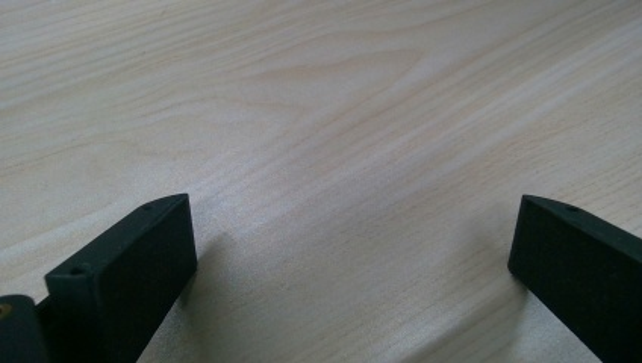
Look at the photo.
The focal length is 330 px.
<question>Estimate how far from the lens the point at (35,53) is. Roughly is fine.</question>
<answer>From the look of it, the point at (35,53) is 179 mm from the camera.</answer>
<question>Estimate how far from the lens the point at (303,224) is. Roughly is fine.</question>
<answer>From the look of it, the point at (303,224) is 135 mm from the camera.</answer>
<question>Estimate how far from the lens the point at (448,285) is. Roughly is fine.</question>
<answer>From the look of it, the point at (448,285) is 125 mm from the camera.</answer>
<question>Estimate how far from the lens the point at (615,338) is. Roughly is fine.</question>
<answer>From the look of it, the point at (615,338) is 69 mm from the camera.</answer>
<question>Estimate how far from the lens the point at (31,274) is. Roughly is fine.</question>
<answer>From the look of it, the point at (31,274) is 127 mm from the camera.</answer>
